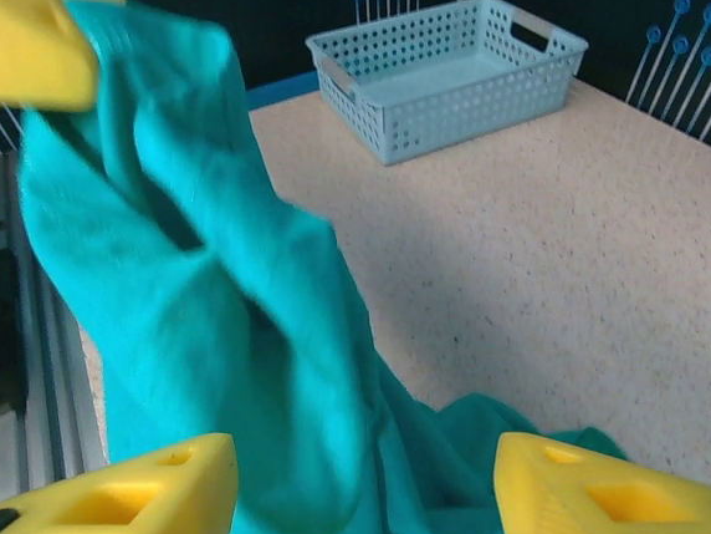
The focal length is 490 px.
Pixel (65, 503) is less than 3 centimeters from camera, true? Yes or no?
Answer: No.
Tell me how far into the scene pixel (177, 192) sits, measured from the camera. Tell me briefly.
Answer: From where the picture was taken, pixel (177, 192) is about 11.6 centimeters away.
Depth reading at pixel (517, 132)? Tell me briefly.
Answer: The range from the camera to pixel (517, 132) is 60.9 centimeters.
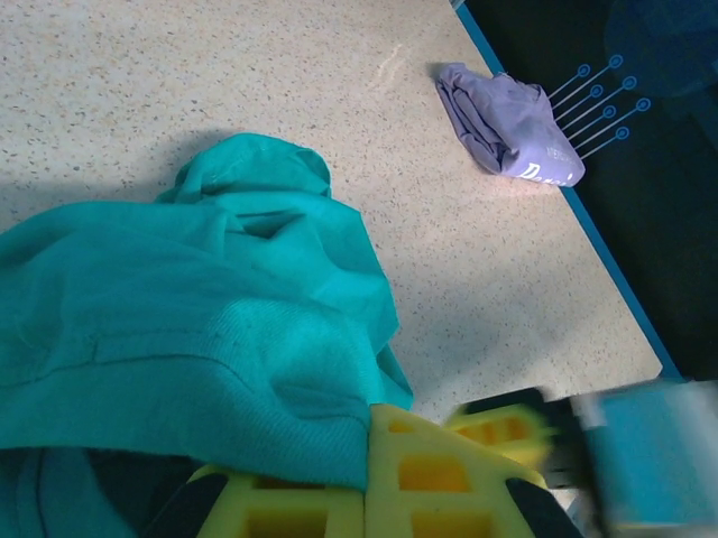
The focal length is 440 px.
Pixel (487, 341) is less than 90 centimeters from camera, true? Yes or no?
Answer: Yes.
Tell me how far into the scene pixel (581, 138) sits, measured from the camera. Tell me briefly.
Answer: From where the picture was taken, pixel (581, 138) is about 66.3 centimeters away.
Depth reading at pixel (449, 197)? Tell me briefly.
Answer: The range from the camera to pixel (449, 197) is 48.1 centimeters.
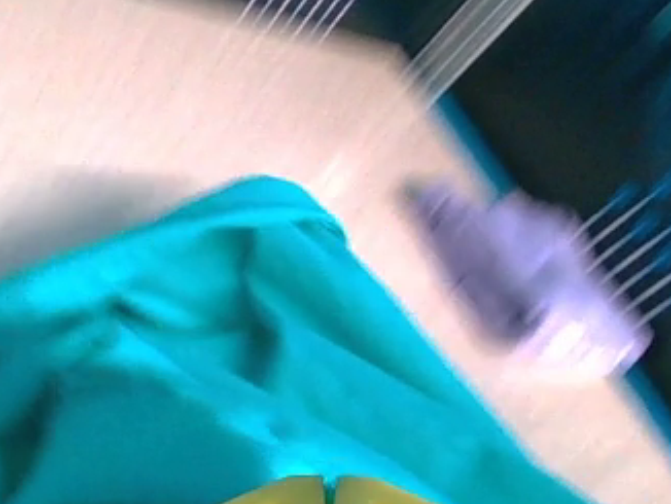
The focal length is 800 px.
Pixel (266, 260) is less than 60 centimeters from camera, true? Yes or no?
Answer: Yes.
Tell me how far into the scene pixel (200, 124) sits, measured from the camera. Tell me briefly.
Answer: From where the picture was taken, pixel (200, 124) is about 57.4 centimeters away.
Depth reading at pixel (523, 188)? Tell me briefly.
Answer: The range from the camera to pixel (523, 188) is 87.3 centimeters.
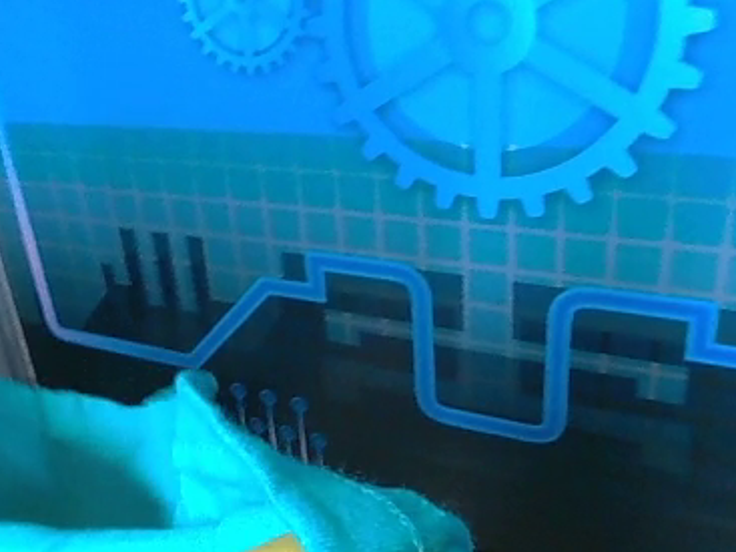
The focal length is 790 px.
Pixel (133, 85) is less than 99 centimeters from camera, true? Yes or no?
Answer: Yes.
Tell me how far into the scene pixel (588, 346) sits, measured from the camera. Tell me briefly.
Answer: From where the picture was taken, pixel (588, 346) is about 62.3 centimeters away.
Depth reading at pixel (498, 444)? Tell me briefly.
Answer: The range from the camera to pixel (498, 444) is 69.8 centimeters.
